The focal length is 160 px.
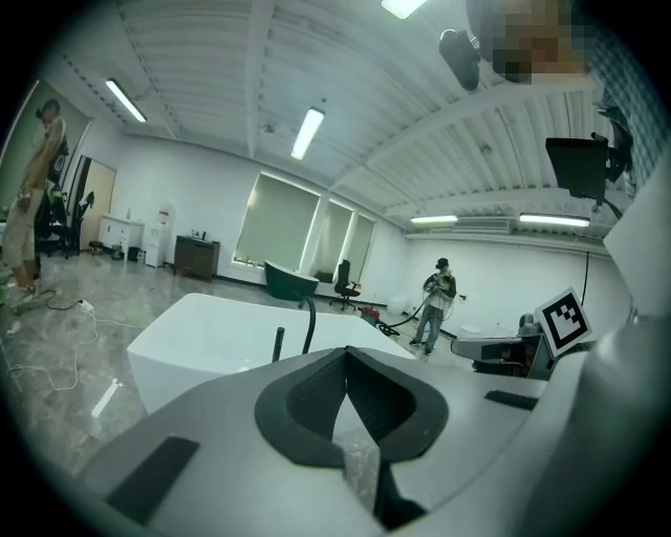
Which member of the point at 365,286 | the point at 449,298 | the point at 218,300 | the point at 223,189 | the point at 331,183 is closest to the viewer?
the point at 218,300

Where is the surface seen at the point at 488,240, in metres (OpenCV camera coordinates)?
(3.516, -0.615, 2.957)

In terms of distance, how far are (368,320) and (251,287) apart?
100.41 inches

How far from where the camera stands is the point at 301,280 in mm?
3185

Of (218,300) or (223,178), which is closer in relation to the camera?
(218,300)

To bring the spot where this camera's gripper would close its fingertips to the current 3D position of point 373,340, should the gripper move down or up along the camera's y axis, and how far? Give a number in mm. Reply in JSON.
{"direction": "down", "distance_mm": 586}

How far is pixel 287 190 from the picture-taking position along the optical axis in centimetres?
350.1

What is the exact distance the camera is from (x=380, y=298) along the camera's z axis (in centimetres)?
496.4

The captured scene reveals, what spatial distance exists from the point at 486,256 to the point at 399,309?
274.7 centimetres

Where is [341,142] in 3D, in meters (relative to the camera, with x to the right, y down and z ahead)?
(0.009, -2.013, 2.180)

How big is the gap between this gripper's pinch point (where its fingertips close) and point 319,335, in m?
1.337

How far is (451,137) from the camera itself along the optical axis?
139.0 centimetres

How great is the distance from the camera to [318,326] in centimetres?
132.4

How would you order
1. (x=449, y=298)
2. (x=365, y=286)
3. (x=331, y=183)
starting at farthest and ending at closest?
(x=365, y=286) > (x=331, y=183) > (x=449, y=298)

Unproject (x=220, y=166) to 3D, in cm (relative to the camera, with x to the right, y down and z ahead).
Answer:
(-260.4, -217.9, 261.4)

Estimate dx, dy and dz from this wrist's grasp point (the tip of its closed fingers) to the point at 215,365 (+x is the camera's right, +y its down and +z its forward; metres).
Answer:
(-0.469, 0.312, 0.327)

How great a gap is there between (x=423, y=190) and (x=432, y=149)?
1180mm

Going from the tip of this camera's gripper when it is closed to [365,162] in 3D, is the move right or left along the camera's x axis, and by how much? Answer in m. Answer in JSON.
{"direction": "right", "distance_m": 0.403}

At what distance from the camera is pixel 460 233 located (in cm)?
335.5

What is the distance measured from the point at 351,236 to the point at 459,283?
10.270ft

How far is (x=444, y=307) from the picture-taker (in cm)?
229.0

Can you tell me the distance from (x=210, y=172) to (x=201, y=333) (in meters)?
3.524

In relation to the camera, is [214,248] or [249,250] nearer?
[214,248]

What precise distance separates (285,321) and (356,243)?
359.4 cm

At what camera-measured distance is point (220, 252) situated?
2.942 metres

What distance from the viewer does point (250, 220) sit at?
127.12 inches
